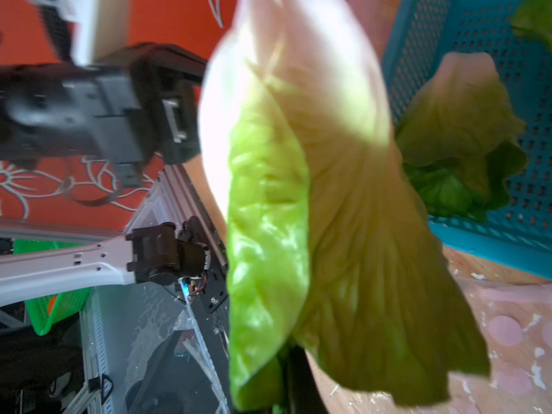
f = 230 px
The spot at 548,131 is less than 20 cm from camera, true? no
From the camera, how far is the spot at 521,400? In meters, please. 0.22 m
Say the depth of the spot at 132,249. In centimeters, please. 36 cm
